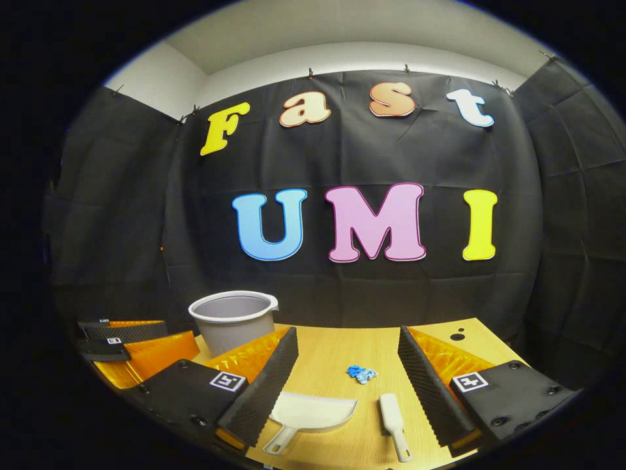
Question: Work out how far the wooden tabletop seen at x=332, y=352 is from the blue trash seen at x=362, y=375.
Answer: 17.9 cm

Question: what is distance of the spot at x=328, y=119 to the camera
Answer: 72.8 cm

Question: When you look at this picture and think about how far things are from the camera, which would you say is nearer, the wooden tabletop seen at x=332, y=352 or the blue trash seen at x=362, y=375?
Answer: The blue trash

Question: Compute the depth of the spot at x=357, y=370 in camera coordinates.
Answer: 41.9 cm

